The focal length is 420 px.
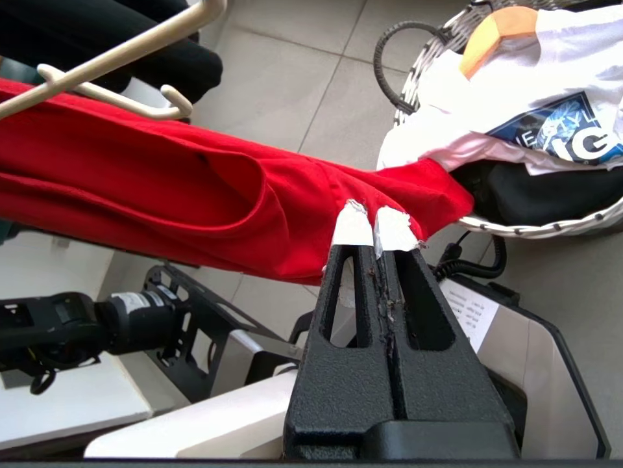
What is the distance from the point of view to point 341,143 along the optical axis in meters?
1.12

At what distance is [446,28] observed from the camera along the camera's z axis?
0.61 metres

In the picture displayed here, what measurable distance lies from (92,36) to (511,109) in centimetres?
50.5

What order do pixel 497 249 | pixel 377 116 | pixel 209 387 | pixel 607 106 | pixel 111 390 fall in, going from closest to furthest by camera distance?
pixel 607 106 < pixel 209 387 < pixel 497 249 < pixel 377 116 < pixel 111 390

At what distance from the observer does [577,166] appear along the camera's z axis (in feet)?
1.54

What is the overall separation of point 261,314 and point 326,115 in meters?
0.61

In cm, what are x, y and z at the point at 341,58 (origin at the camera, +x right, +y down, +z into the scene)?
(8.4, -49.0, 116.5)

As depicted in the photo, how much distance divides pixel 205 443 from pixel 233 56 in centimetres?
139.8

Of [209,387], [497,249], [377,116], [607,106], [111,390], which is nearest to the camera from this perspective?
[607,106]

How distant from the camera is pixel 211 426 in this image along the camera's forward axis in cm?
37.4

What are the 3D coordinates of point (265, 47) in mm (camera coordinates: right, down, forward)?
(-148, -613, 1384)

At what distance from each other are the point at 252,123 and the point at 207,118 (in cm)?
25.7

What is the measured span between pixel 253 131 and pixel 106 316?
91.0 centimetres

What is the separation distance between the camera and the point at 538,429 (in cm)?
53.4

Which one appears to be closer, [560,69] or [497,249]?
[560,69]

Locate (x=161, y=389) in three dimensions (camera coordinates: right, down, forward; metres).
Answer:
(-0.512, 0.532, 1.466)

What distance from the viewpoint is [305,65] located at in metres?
1.25

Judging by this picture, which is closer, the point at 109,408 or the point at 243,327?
the point at 243,327

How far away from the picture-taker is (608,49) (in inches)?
18.14

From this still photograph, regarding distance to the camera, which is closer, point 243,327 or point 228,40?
point 243,327

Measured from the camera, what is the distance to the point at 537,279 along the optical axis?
77.3cm

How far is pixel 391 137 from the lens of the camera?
0.63m

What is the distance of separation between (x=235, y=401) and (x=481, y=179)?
0.43 m
